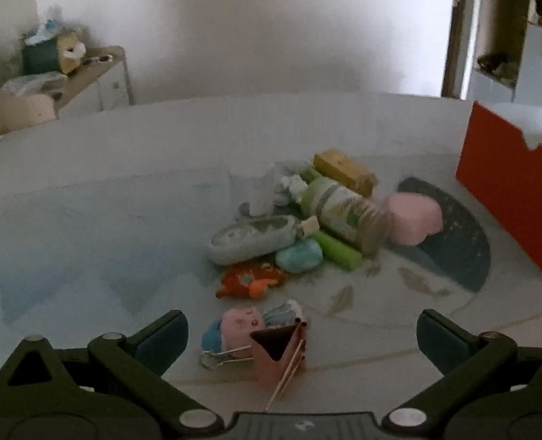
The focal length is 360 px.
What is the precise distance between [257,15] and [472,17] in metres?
2.222

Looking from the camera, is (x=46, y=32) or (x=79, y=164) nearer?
(x=79, y=164)

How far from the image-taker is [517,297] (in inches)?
9.76

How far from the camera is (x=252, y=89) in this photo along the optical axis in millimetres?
1246

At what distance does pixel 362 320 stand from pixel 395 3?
4.134 ft

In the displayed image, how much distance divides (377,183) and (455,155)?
6.26 inches

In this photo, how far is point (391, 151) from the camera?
0.461 metres

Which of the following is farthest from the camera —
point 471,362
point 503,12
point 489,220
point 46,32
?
point 503,12

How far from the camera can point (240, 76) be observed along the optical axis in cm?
121.3

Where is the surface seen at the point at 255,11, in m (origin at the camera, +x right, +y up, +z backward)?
(-0.068, 0.712, -1.075)

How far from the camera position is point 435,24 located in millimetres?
1129

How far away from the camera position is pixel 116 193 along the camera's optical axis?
400 millimetres

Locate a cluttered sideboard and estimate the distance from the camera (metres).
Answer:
[82, 77], 0.861 metres

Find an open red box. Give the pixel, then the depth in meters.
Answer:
(522, 184), 0.286 meters

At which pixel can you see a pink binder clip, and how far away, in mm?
(279, 355), 191 mm

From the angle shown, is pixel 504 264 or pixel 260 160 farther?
pixel 260 160

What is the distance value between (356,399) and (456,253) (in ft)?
0.575

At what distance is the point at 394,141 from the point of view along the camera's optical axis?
1.605ft

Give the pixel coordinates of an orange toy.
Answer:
[251, 279]

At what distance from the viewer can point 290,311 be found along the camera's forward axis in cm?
22.3

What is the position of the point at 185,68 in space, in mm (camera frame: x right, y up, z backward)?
(-313, 537, -1168)

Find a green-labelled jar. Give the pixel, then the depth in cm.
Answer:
(345, 214), 29.2 cm

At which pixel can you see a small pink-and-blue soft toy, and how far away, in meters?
(238,330), 0.208 meters
